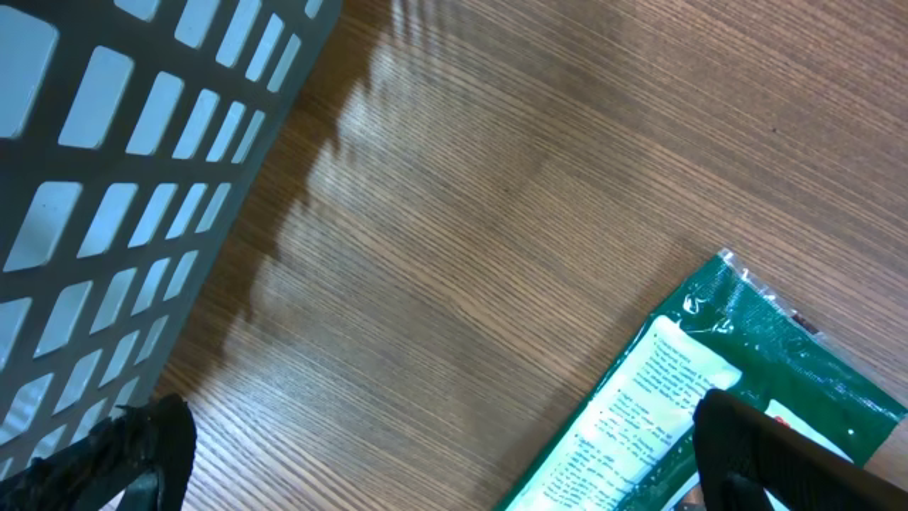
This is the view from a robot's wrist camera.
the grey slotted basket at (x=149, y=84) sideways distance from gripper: Left: 9.3 cm.
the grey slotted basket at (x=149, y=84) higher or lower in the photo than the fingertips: Higher.
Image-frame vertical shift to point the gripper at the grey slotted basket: Up.
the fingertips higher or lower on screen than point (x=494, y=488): Higher.
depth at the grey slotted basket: 13.9 cm.
